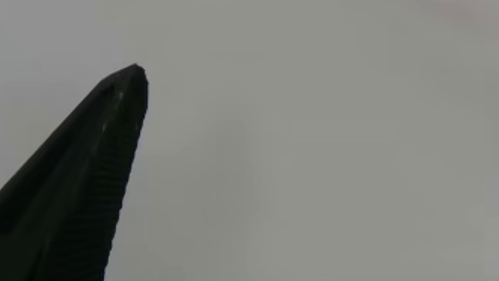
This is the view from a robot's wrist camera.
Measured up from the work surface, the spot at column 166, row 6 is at 0 centimetres.
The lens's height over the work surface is 22 centimetres.
